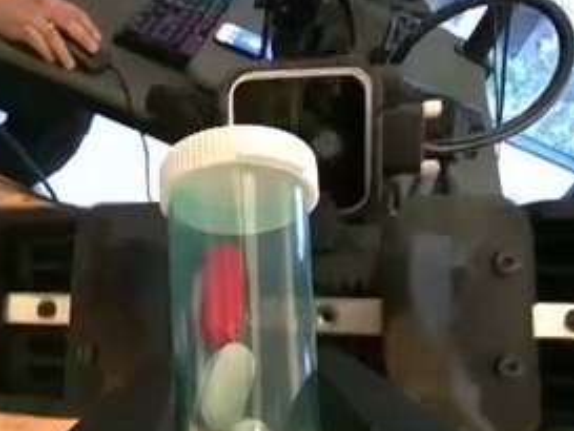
Report the depth value at the point at (83,337).
Answer:
7.3 in.
quick q: the point at (114,7) under 30 in from the cam? Return a boolean.
Answer:
False
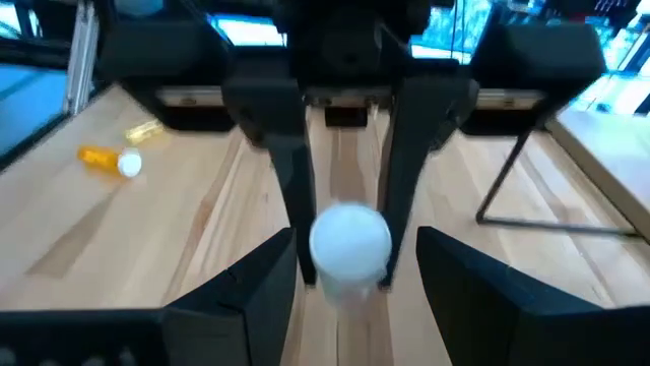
Report the depth value at the point at (45,209).
Answer:
12.4 in.
quick q: the point at (513,281) under 1 in from the cam? Return a boolean.
Answer:
False
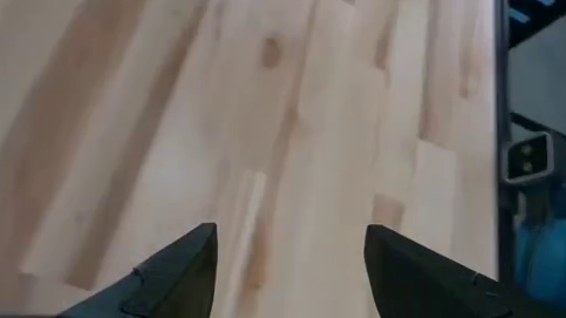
Report the depth value at the point at (417,83).
Answer:
15.2 in.
quick q: the point at (340,278) under 9 in from the cam? Return a boolean.
Answer:
False
